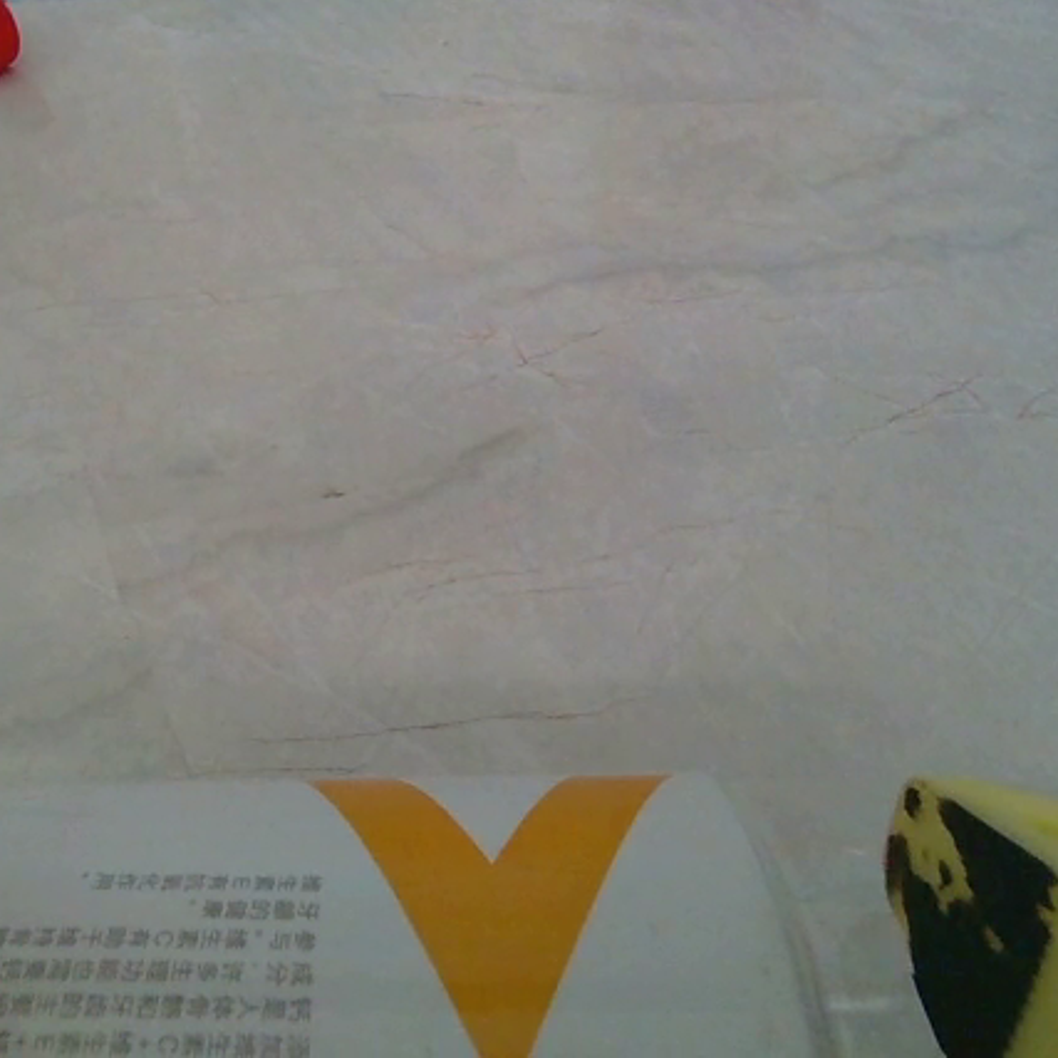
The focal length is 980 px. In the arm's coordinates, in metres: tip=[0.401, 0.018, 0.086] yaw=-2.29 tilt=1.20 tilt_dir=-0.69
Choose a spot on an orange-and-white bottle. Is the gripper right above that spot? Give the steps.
Orange-and-white bottle: at (350, 913)
Spot straight below the gripper: (410, 875)
Gap right in the picture: about -0.006 m
Gap up in the picture: about -0.004 m
Picture right, in the arm's axes = (cos(yaw), sin(yaw)) = (cos(-2.29), sin(-2.29)) = (-0.659, -0.752)
Picture up, in the arm's axes = (-sin(yaw), cos(yaw)) = (0.752, -0.659)
Move = gap right * picture right + gap up * picture up = -0.006 * (-0.659, -0.752) + (-0.004) * (0.752, -0.659) = (0.001, 0.007) m
New position = tip + move = (0.401, 0.018) + (0.001, 0.007) = (0.402, 0.025) m
Distance to move = sqrt(0.001^2 + 0.007^2) = 0.007 m
Lined up (within 0.02 m)? 0.007 < 0.02, so yes
